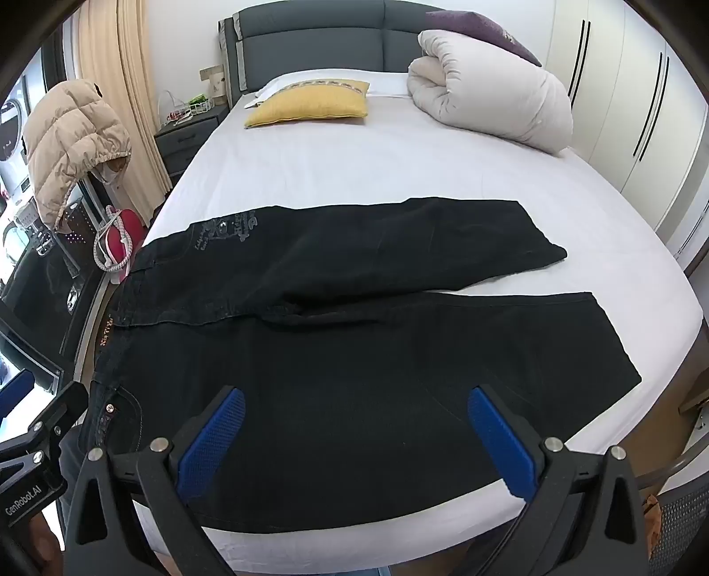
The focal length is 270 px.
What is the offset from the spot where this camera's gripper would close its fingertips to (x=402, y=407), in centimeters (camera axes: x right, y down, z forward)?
(4.3, 5.6, 10.9)

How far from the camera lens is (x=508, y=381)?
255 millimetres

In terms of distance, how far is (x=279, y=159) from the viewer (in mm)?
564

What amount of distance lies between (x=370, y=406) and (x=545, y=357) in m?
0.222

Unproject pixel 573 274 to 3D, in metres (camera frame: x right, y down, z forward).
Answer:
(0.386, -0.058, 0.363)

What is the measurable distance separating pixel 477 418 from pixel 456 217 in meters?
0.395

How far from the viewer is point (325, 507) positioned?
7.09 inches

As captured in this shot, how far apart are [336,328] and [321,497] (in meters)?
0.168

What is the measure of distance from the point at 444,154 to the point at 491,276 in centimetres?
43.8

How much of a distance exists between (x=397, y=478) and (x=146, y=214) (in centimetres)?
179.7

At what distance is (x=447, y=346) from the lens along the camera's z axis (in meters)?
0.278

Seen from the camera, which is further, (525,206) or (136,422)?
(525,206)

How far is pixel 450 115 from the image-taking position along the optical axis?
2.457ft

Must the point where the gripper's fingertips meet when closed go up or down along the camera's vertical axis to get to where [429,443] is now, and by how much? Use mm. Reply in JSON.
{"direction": "down", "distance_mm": 84}

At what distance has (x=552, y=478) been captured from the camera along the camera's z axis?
49 millimetres

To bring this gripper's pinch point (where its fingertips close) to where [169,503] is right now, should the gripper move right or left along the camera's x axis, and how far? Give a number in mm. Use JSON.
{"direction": "left", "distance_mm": 48}

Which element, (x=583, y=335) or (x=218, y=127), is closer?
(x=583, y=335)

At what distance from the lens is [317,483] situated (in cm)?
19.2

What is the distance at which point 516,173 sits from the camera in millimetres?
583

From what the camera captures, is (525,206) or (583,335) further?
(525,206)

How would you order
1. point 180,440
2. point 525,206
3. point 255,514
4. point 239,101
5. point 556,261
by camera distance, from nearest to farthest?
point 180,440 < point 255,514 < point 556,261 < point 525,206 < point 239,101

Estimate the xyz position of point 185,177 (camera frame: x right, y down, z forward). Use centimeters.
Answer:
(-43.6, -33.9, 54.9)

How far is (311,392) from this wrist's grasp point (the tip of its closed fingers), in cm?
12.8

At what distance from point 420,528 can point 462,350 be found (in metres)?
0.187

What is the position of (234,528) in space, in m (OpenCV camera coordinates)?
(-0.103, 0.190, 0.160)

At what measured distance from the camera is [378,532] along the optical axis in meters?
0.172

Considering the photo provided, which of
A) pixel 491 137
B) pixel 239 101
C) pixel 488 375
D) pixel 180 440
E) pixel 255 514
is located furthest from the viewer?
pixel 239 101
